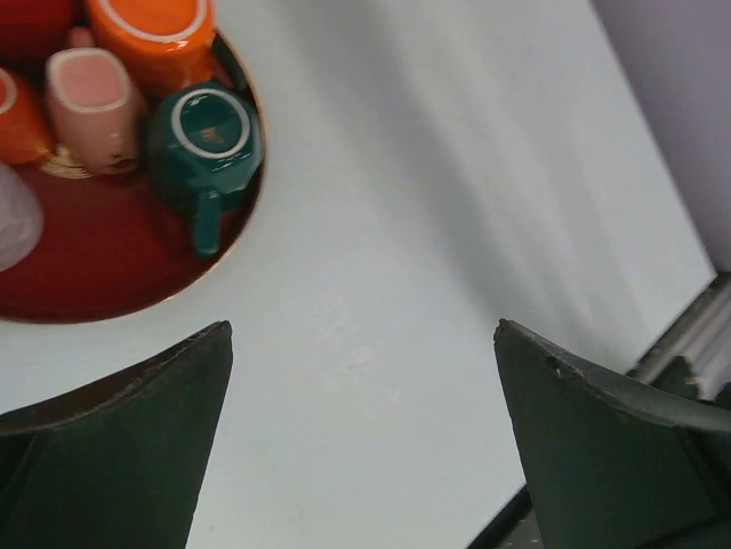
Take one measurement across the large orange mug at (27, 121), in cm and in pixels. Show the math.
Physical span: about 5.8 cm
Edge pixels: (27, 84), (27, 161)
Apparent span = 161 - 84 = 77 px
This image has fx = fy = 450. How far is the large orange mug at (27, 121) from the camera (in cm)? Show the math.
Distance from the camera = focal length * physical span / apparent span = 450 * 5.8 / 77 = 33.9 cm
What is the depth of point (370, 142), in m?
0.46
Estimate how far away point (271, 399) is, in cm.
39.7
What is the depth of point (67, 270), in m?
0.34
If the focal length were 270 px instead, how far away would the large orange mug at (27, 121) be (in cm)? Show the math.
Distance from the camera = focal length * physical span / apparent span = 270 * 5.8 / 77 = 20.3 cm
